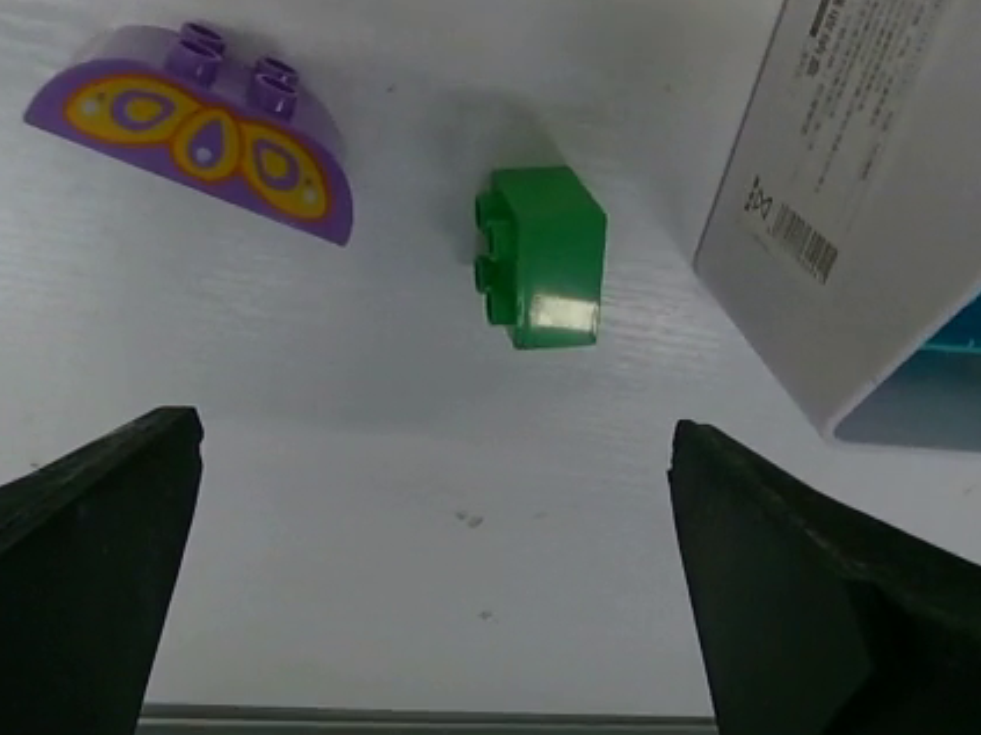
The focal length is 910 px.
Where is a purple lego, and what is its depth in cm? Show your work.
Position in the image: (158, 98)
Edges: (183, 185), (233, 57)
Size in pixels = √((233 − 183)² + (185 − 57)²) = 137 px
Physical size ≈ 2.7 cm
Depth = focal length × physical size ÷ size in pixels = 910 × 2.7 ÷ 137 = 17.9 cm
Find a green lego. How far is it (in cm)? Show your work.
Position in the image: (541, 267)
Edges: (541, 168), (541, 346)
Size in pixels = 346 − 168 = 178 px
Physical size ≈ 4.1 cm
Depth = focal length × physical size ÷ size in pixels = 910 × 4.1 ÷ 178 = 21.0 cm
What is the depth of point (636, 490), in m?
0.27
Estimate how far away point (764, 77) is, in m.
0.21
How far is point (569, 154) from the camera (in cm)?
21.5
